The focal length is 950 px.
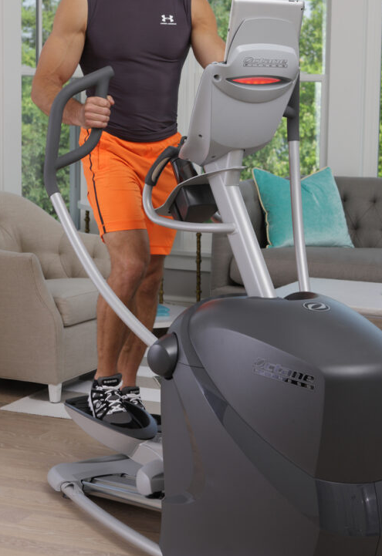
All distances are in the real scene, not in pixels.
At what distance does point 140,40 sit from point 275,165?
264cm

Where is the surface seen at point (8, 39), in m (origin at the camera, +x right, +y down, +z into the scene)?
(-0.85, -1.11, 4.42)

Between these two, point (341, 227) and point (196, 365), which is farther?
point (341, 227)

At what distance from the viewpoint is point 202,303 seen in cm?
214

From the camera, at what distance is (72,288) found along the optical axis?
147 inches

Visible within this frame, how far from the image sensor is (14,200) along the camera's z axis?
4.13 metres

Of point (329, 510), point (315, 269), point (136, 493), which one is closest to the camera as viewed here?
point (329, 510)

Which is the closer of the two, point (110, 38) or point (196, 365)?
point (196, 365)

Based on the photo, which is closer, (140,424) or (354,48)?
(140,424)

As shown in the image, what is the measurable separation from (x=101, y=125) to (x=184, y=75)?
3107mm

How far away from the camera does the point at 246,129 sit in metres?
2.16

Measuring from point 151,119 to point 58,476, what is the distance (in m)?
1.05

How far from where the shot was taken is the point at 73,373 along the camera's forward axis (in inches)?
145

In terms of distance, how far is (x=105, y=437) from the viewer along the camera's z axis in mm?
2630

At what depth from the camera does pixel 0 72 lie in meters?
4.41

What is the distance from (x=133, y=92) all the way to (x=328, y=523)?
142cm

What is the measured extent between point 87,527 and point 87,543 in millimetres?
99

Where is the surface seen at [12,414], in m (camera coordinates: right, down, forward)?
(-0.64, 0.49, 3.47)

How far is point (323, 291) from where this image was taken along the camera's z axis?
370cm

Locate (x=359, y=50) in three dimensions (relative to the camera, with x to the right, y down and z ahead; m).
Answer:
(0.90, -1.22, 5.02)

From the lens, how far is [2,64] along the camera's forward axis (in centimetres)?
440

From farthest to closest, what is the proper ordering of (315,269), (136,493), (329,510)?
(315,269), (136,493), (329,510)

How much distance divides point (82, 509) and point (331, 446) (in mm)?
935
